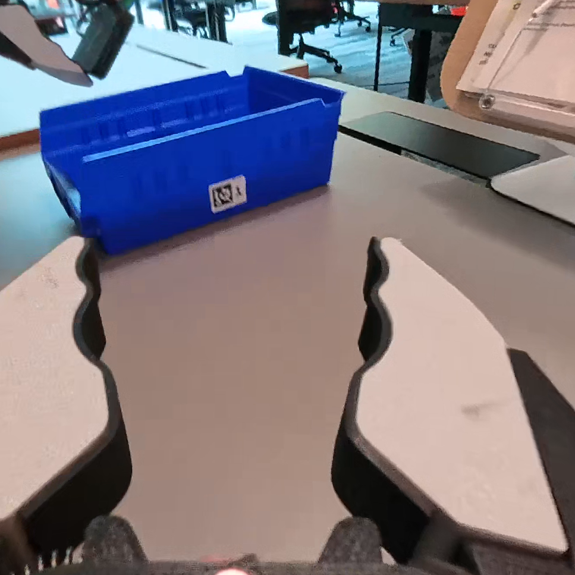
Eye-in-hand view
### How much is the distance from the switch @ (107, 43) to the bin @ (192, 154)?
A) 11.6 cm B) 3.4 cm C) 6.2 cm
A

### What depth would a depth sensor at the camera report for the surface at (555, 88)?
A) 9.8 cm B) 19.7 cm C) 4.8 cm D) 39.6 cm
D

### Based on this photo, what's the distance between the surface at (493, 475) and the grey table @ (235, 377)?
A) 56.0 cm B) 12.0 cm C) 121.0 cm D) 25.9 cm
D

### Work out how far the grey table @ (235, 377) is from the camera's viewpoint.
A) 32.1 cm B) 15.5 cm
A

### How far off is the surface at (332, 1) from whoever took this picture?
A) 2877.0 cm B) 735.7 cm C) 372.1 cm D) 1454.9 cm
C

